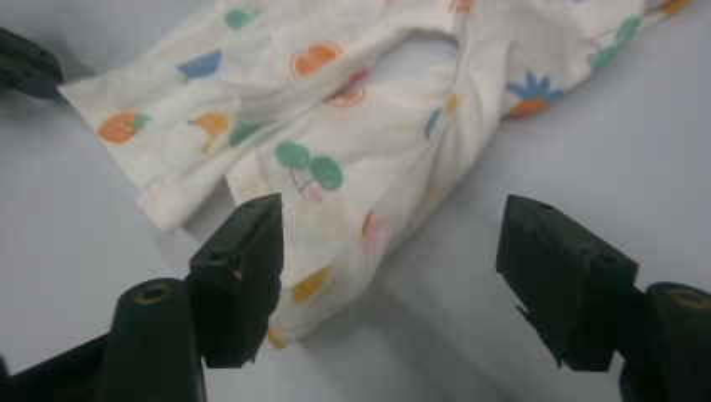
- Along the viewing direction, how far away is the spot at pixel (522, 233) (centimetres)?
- About 8.9 cm.
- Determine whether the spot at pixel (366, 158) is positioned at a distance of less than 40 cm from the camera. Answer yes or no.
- Yes.
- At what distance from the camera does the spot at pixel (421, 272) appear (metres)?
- About 0.140 m.
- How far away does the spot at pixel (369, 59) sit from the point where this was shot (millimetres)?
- About 190 mm.
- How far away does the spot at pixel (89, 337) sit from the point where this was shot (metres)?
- About 0.152 m.
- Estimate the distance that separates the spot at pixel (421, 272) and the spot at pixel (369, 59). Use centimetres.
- About 11.4 cm.
